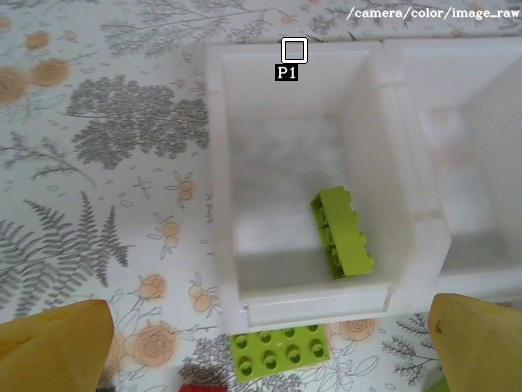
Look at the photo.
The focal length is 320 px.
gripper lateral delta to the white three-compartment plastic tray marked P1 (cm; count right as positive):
2
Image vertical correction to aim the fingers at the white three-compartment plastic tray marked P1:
up
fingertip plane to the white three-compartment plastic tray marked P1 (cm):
16
